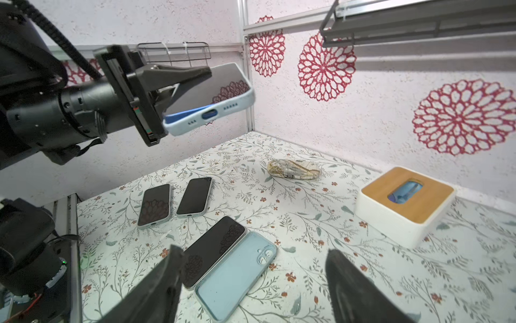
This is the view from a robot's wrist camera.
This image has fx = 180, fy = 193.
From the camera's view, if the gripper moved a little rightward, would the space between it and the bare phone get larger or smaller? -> larger
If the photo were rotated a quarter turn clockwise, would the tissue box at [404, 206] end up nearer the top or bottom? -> bottom
